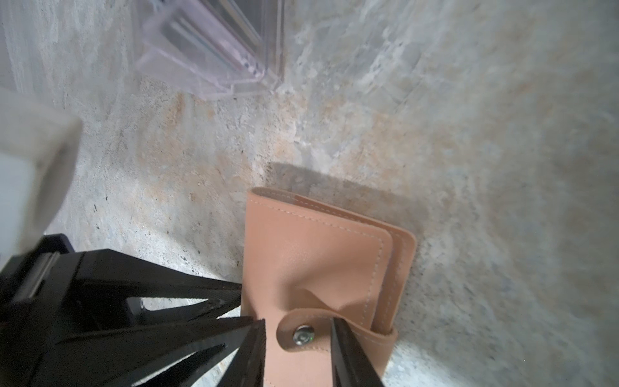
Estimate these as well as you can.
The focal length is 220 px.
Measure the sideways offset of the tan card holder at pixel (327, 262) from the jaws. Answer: Around 0.013m right.
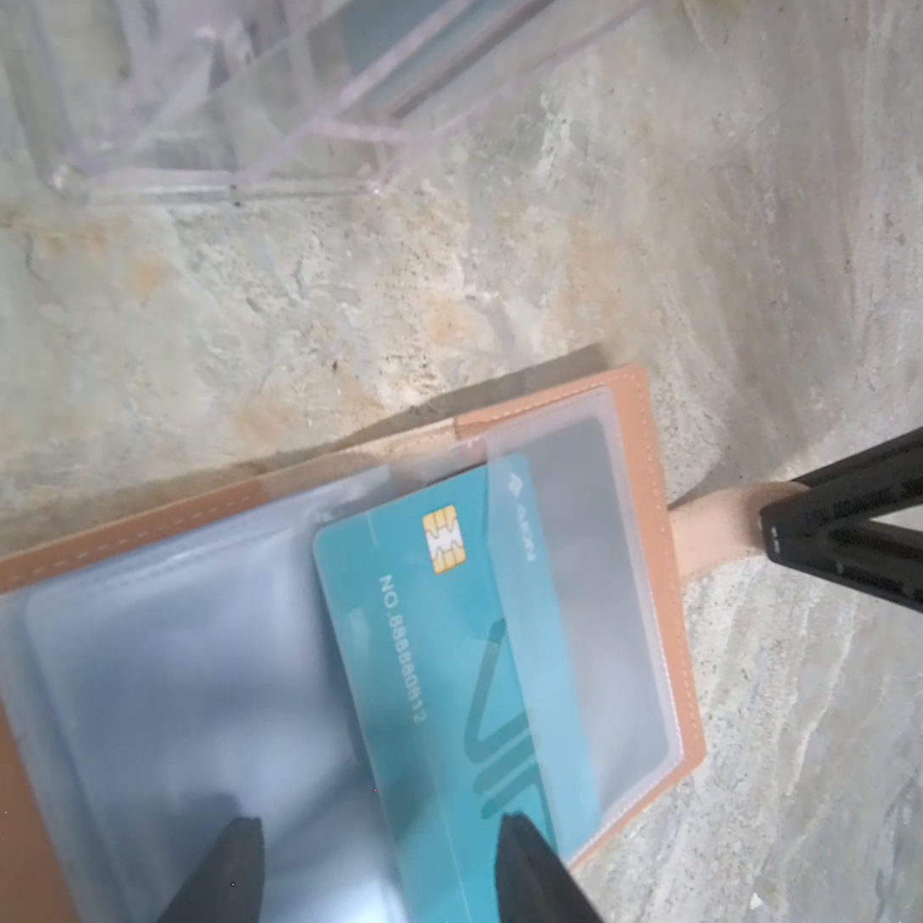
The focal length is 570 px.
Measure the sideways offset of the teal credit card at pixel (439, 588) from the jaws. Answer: Around 0.013m right.
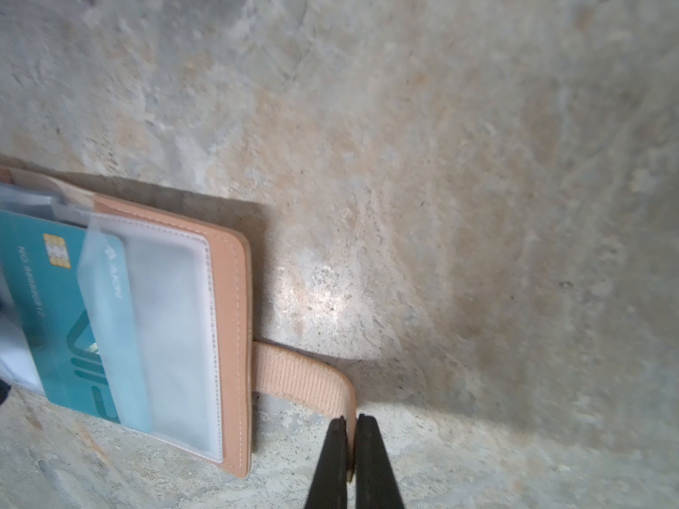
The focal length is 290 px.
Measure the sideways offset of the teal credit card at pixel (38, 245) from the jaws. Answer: Around 0.119m left.
